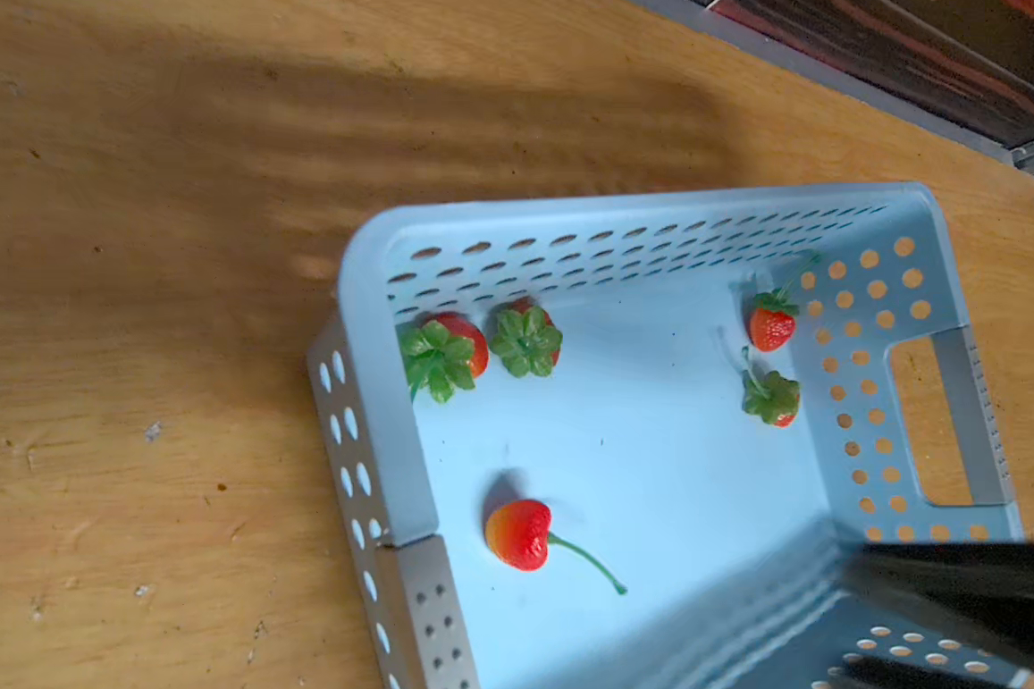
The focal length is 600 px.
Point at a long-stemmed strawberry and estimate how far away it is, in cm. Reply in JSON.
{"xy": [443, 347], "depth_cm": 20.8}
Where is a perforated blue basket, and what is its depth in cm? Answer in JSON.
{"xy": [538, 675], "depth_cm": 23.2}
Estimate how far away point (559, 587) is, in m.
0.24
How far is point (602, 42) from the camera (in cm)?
30.7
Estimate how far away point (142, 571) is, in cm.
17.1
